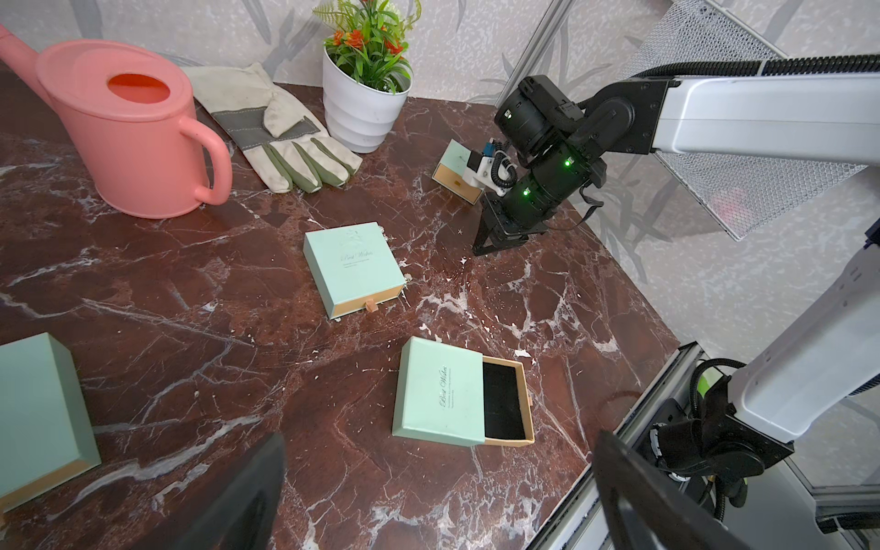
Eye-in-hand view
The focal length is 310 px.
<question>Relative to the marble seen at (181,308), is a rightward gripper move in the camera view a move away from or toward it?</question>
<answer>Away from.</answer>
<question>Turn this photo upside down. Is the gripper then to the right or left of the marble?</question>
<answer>Left.</answer>
